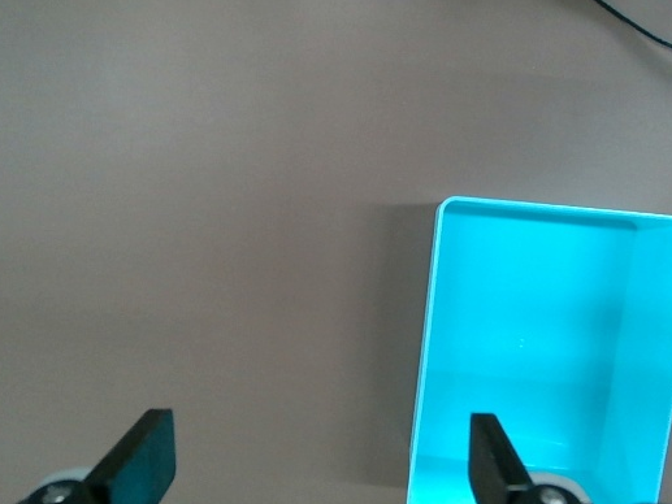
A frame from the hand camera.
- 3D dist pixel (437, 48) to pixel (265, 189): 24 cm
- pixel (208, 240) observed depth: 57 cm
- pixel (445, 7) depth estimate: 52 cm
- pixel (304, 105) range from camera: 54 cm
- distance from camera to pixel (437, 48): 52 cm
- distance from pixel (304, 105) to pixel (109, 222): 26 cm
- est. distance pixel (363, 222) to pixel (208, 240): 18 cm
